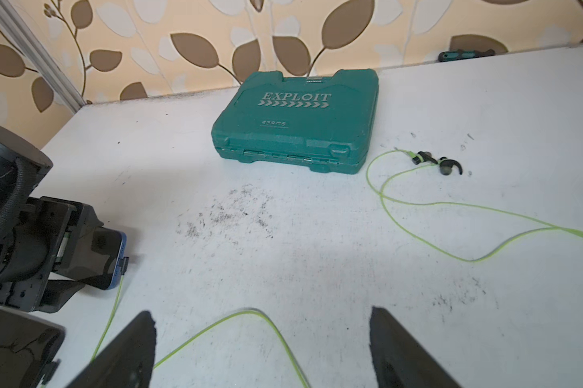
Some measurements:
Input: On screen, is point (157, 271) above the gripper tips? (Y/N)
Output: Y
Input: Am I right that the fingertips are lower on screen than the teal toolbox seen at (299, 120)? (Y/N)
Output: Y
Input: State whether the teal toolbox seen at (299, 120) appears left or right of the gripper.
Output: right
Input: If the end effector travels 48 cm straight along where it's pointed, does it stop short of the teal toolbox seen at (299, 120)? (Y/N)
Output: N
